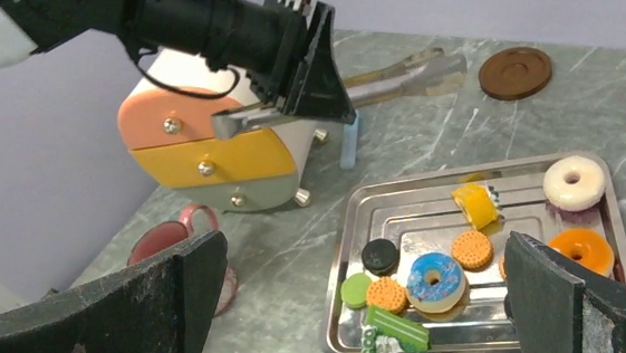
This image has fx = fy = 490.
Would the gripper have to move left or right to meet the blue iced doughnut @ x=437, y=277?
right

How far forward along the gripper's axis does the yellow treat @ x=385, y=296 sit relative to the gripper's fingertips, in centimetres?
18.2 cm

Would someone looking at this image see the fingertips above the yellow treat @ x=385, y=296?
yes

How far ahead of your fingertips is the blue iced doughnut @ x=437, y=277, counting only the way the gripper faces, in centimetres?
19.6 cm

